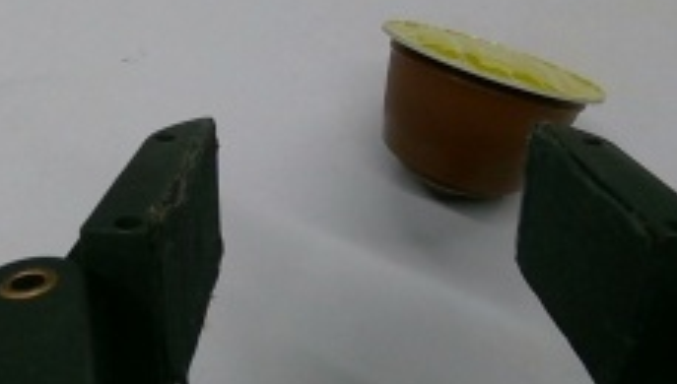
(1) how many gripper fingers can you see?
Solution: Two gripper fingers are visible.
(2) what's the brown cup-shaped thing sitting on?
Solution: It's sitting on a plain white surface.
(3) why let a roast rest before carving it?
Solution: Resting lets the juices settle back into the meat so fewer run out when it's cut.
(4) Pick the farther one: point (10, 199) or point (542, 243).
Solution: Point (10, 199) is the more distant one.
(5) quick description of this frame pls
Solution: Two dark gripper fingers are open over a pale surface, with a brown pod with a yellow lid near the right finger.
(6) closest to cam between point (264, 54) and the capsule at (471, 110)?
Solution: That would be the capsule at (471, 110).
